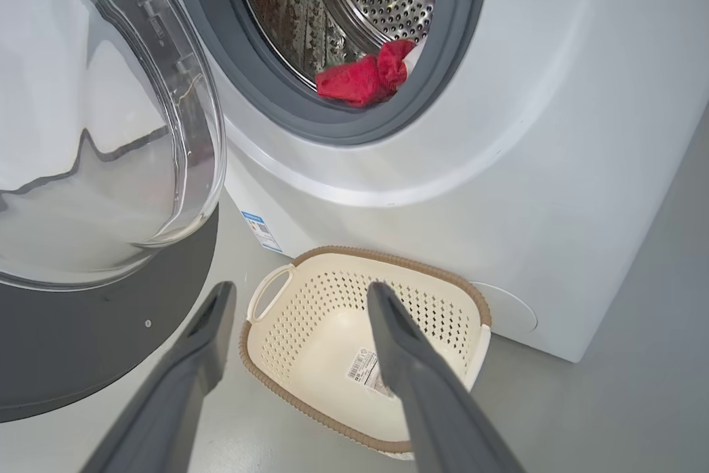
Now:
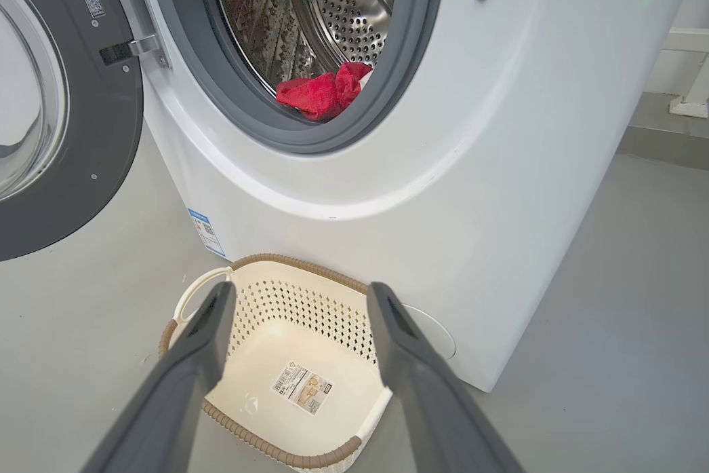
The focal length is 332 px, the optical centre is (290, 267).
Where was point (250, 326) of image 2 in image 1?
[317, 318]
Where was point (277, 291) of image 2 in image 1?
[339, 281]
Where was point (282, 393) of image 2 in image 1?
[358, 379]
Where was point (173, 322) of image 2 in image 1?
[247, 323]
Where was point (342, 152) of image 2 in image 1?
[395, 137]
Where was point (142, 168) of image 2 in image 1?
hidden
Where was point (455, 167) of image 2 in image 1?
[524, 139]
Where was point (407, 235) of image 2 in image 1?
[475, 213]
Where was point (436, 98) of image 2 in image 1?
[495, 69]
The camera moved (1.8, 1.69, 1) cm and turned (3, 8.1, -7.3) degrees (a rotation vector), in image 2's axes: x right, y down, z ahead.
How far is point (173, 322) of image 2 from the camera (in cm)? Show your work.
In image 1: (247, 323)
Lens distortion: small
Corrected for the turn = (247, 323) rotated by (-3, -8.1, 7.3) degrees = (189, 334)
Shift in x = 189 - 173 = 16 px
Pixels from centre = 189 - 290 = -101 px
Depth = (focal length · move right - pixels from centre · move ahead) / shift = (332 · 1.8 - (-101) · 1) / 16 = (597.6 - (-101)) / 16 = 698.6 / 16 = 43.7 cm
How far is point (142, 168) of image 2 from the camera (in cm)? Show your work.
In image 1: hidden, so can't triangulate
Estimated depth ≈ 115.2 cm
